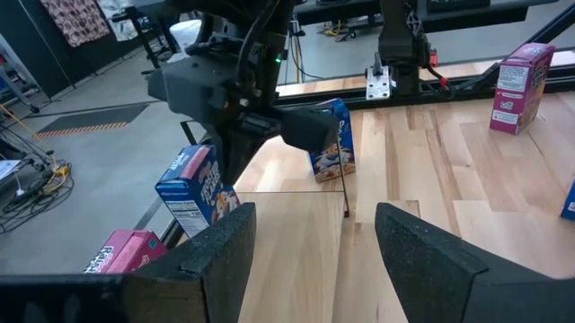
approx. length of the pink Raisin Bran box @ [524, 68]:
138 mm.
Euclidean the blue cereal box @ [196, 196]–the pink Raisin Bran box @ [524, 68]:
486 mm.
